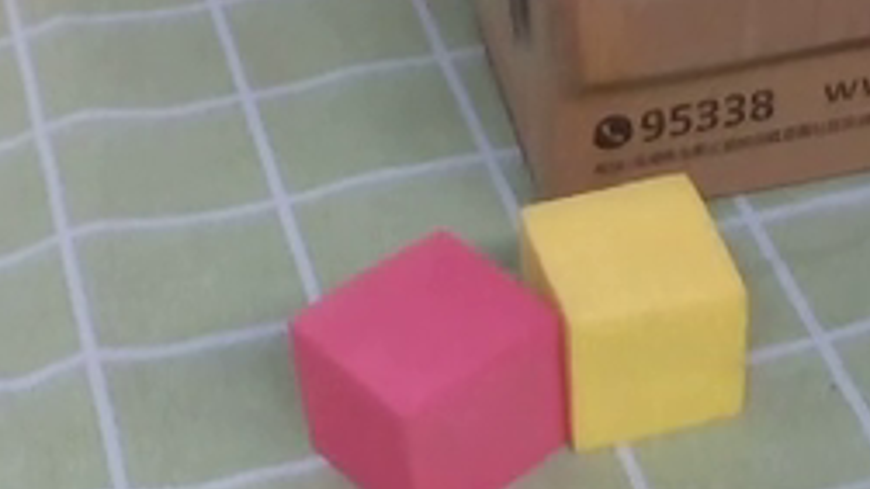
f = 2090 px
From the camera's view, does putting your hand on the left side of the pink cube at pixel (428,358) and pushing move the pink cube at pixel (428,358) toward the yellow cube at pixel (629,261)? yes
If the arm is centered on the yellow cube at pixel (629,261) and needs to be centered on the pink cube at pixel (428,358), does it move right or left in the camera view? left
